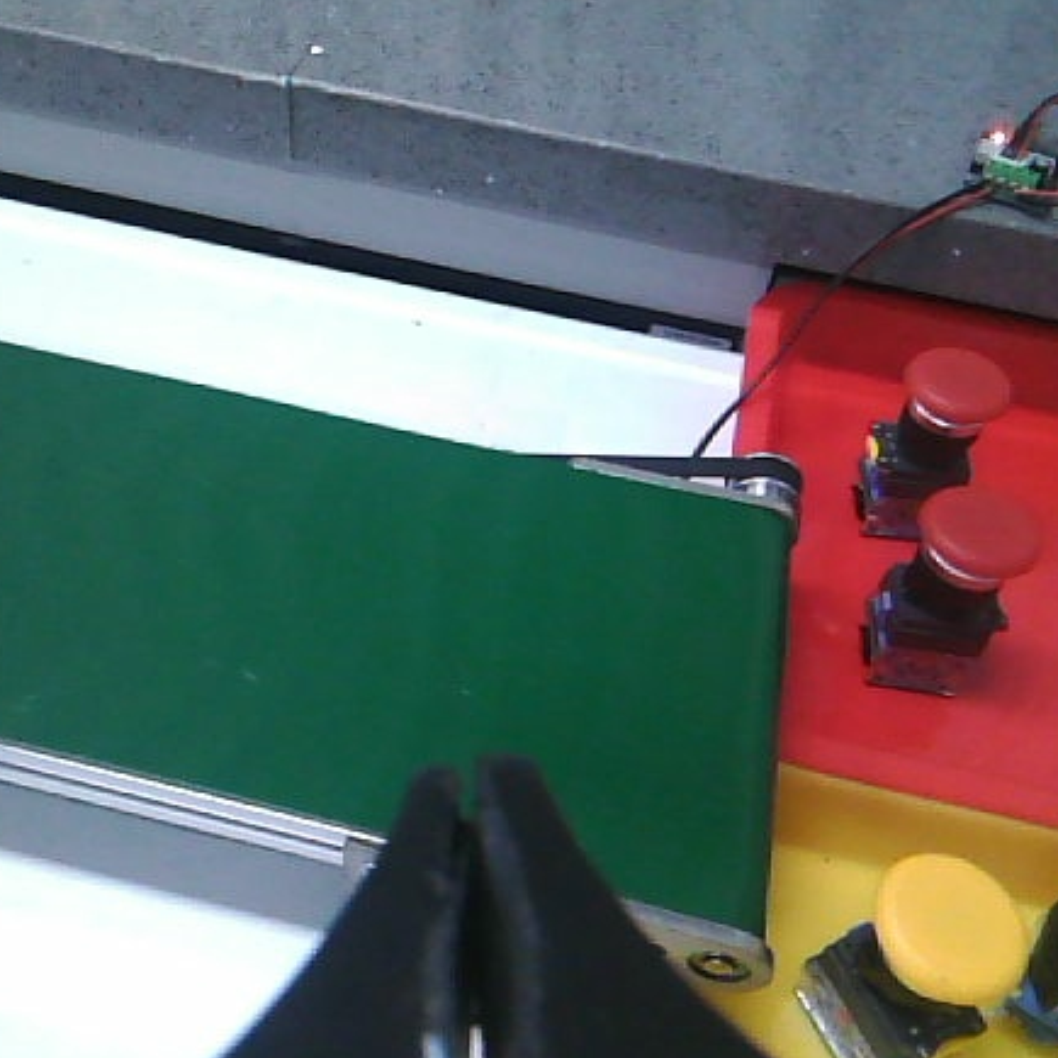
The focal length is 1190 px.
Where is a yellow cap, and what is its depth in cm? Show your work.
Position in the image: (947, 925)
Endpoints: (876, 930), (1025, 930)
Apparent span = 1025 - 876 = 149 px
True span ≈ 3.6 cm
Distance from the camera = focal length · true span / apparent span = 1190 · 3.6 / 149 = 28.8 cm
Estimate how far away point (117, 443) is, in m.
0.39
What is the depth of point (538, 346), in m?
0.55
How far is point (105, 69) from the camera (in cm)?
51.7
